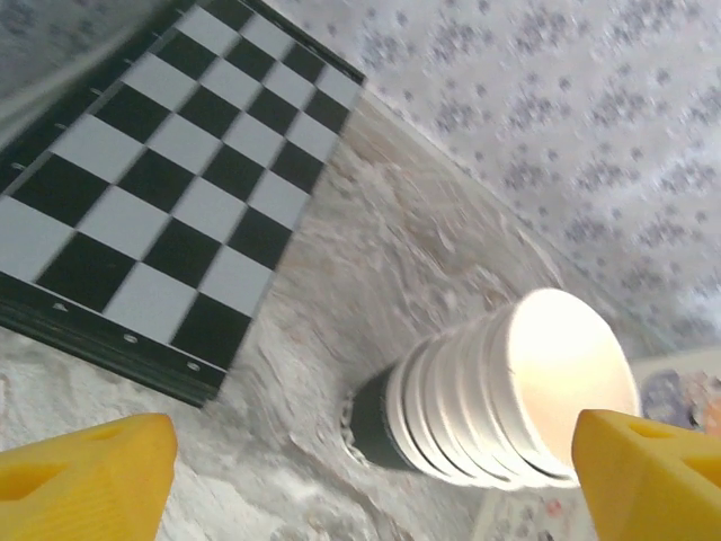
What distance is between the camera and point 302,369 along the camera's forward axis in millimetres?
348

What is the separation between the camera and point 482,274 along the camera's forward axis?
499 mm

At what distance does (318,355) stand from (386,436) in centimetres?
11.1

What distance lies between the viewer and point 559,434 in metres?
0.210

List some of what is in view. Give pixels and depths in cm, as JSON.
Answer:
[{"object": "checkerboard", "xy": [147, 192], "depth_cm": 29.8}]

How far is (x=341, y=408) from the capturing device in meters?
0.345

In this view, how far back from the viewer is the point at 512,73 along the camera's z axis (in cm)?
47.1

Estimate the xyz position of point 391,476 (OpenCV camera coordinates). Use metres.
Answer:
(0.020, 0.163, 0.351)

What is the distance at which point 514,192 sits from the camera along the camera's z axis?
1.900 ft

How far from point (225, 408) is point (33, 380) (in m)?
0.116

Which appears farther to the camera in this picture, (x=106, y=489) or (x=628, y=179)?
(x=628, y=179)

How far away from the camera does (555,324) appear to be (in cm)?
22.6

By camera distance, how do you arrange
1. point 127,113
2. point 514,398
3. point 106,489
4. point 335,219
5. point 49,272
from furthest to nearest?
1. point 335,219
2. point 127,113
3. point 49,272
4. point 514,398
5. point 106,489

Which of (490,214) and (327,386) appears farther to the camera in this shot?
(490,214)

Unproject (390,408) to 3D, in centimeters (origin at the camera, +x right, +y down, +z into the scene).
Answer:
(1.4, 8.1, 26.2)

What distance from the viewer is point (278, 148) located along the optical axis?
1.211 ft

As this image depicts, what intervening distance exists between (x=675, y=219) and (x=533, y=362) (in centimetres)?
42.8

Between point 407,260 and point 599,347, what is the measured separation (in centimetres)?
24.3
